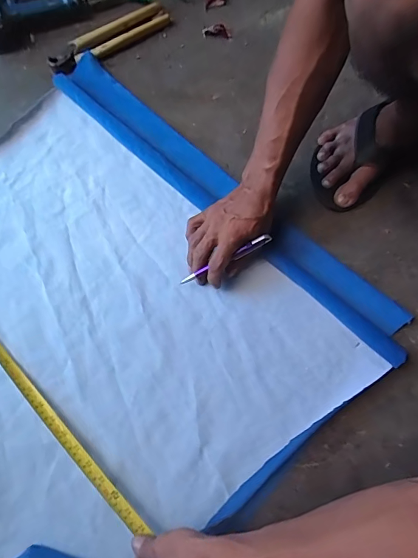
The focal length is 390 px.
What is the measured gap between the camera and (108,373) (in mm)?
543

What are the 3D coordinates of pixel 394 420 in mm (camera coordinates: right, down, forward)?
(256, 195, 544)

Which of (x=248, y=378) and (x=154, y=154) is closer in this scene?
(x=248, y=378)

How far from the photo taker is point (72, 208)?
0.60 m

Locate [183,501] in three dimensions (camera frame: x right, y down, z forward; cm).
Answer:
(-3.2, 28.2, 49.8)

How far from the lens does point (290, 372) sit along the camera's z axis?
21.82 inches

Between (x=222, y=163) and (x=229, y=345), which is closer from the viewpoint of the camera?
(x=229, y=345)

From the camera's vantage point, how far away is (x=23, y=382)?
1.725 feet

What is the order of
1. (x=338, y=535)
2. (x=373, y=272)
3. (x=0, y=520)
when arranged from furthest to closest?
1. (x=373, y=272)
2. (x=0, y=520)
3. (x=338, y=535)

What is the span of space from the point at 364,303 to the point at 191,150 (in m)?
0.35

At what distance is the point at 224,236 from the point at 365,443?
1.120ft

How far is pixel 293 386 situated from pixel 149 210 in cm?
33.4

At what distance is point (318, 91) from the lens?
46.0 centimetres

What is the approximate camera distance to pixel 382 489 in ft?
1.15

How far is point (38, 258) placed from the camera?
0.58 meters

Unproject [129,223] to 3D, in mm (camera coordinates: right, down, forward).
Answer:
(-121, -83, 597)

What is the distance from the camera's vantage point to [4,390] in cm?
51.9

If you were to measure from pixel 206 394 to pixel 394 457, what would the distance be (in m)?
0.27

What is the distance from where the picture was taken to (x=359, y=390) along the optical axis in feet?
1.75

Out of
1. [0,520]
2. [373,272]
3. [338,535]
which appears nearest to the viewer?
[338,535]

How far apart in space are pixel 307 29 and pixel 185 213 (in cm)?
29.1

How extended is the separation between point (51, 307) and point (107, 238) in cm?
12.8

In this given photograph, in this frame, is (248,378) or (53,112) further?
(53,112)
